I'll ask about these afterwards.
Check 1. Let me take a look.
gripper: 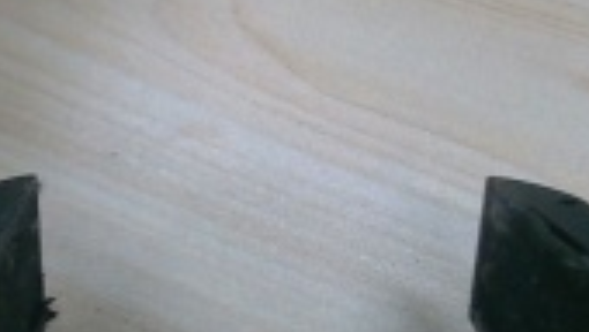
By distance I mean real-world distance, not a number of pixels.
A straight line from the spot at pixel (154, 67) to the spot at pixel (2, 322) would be 0.07 m long.
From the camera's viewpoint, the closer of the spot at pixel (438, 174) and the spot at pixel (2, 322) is the spot at pixel (2, 322).
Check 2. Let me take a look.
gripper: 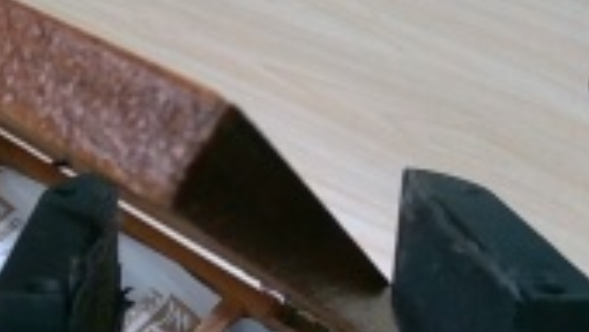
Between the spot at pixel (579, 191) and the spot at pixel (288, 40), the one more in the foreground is the spot at pixel (579, 191).
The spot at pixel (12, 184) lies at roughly 0.29 m from the camera.
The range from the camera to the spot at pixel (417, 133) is 0.38 m.
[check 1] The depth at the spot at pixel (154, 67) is 0.13 m.
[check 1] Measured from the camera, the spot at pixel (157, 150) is 0.12 m away.
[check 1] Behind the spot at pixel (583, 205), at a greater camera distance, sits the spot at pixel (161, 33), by 0.05 m.
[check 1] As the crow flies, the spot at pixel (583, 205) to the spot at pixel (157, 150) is 0.07 m.
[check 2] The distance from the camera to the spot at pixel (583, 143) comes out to 0.38 m.
